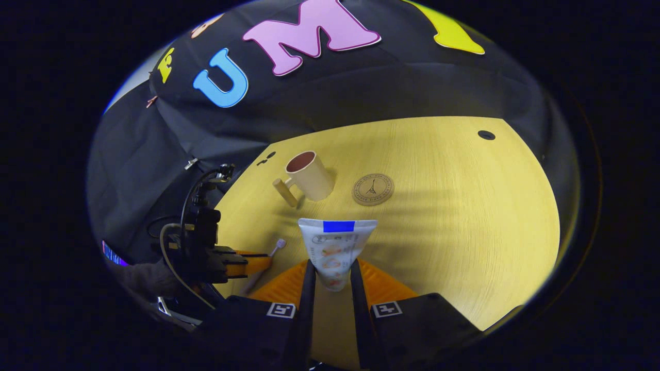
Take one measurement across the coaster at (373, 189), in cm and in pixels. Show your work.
Real size: about 8.3 cm
Edge pixels: (353, 189), (393, 189)
Size in pixels = 393 - 353 = 40 px
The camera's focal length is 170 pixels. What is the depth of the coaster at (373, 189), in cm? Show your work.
Depth = focal length * real size / size in pixels = 170 * 8.3 / 40 = 35.3 cm
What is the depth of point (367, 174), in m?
0.366
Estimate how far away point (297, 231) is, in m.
0.333
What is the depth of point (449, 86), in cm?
28.8
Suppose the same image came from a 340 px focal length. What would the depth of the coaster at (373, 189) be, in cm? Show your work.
Depth = focal length * real size / size in pixels = 340 * 8.3 / 40 = 70.6 cm
